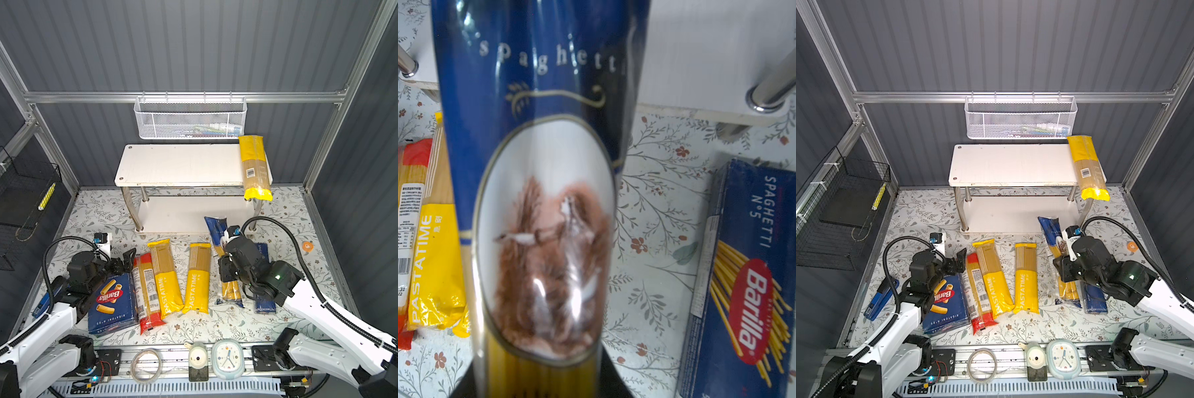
Input: distance camera the spot at (657, 322)
No need to be exact. Reply in plain English.
Output: 272mm, roughly.
Input: Need the camera-distance difference: the spot at (407, 141) minus the spaghetti box at (751, 275). No need to be exact. Reply in plain English.
Output: Just about 84mm.
Input: Does the spot at (777, 78) or the spot at (422, 63) sit farther from the camera? Reply in plain English.
Output: That's the spot at (422, 63).
Input: Depth estimate for the spot at (771, 183), please. No need to be exact. Reply in plain English.
Output: 271mm from the camera.
Input: Tell me if the spot at (674, 373) is nearer to the camera than 130mm.
Output: No
Input: Find the depth of the spot at (461, 286). No need to be exact. Reply in plain English.
Output: I'd estimate 259mm.
